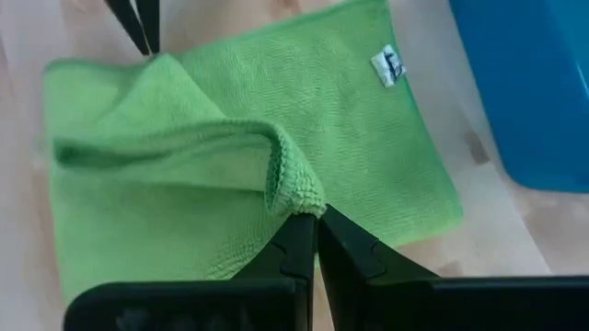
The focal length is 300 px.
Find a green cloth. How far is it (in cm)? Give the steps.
Pixel: (199, 134)
Opposite edges: (50, 189), (418, 114)
Apparent size = √((418 − 50)² + (189 − 114)²) = 376 px
Actual size ≈ 22.5 cm
Depth = focal length × actual size / apparent size = 300 × 22.5 / 376 = 18.0 cm
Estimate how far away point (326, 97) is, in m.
0.185
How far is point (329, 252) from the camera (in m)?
0.086
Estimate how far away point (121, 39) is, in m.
0.204
